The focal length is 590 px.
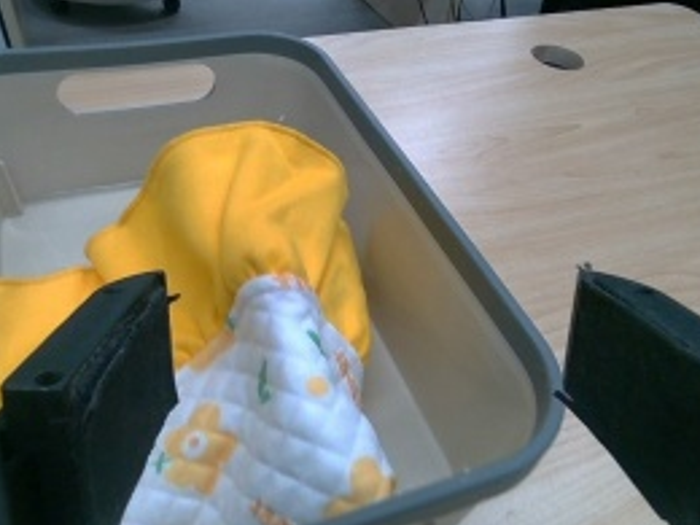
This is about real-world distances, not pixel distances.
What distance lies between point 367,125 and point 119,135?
0.484 ft

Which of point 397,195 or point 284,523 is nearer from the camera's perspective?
point 284,523

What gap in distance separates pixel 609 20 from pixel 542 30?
98mm

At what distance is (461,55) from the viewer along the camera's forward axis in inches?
21.42

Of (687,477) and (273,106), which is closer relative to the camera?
(687,477)

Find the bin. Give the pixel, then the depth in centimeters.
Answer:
(494, 337), 20.8 centimeters

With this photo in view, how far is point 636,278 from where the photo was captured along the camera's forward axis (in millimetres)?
358

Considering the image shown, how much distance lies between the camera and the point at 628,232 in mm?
388

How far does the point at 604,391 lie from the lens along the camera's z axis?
0.09 metres

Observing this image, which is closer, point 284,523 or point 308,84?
point 284,523

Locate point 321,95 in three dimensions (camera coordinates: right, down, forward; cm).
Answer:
(-1.6, -8.9, 31.5)

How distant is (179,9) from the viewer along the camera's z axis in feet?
5.13

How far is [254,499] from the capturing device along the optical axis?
17.6 centimetres

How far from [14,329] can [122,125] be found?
15.1cm

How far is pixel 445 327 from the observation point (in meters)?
0.24

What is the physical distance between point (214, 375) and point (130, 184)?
7.04 inches

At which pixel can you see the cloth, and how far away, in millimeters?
(251, 222), 208 millimeters

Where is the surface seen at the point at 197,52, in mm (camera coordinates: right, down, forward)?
(-84, -115, 317)

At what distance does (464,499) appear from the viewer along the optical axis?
0.523 ft
